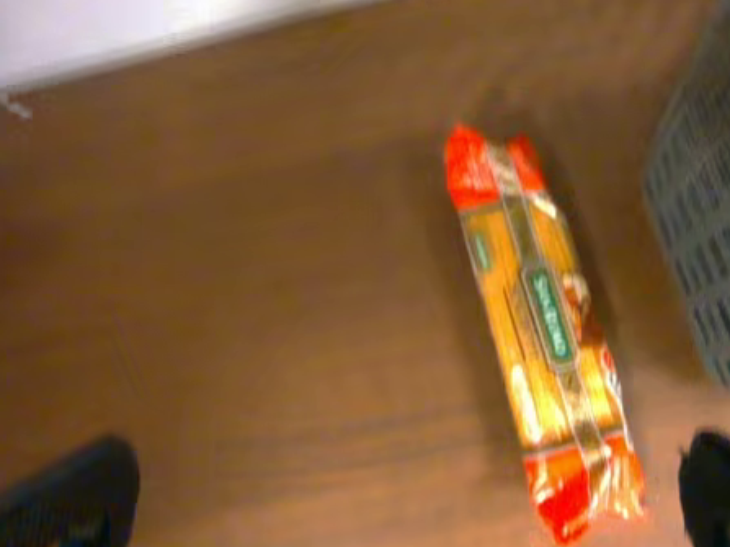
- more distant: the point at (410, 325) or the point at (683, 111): point at (410, 325)
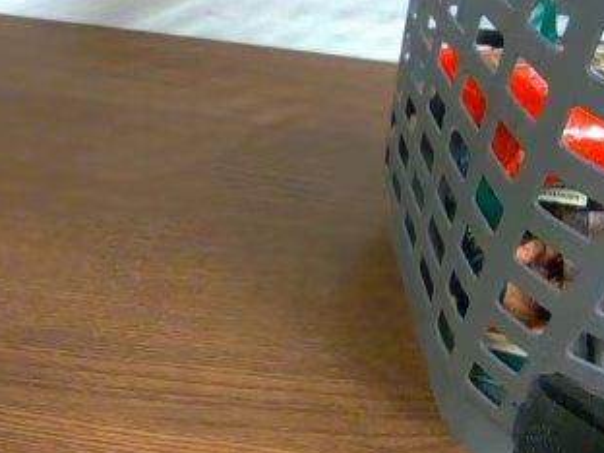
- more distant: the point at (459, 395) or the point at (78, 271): point at (78, 271)
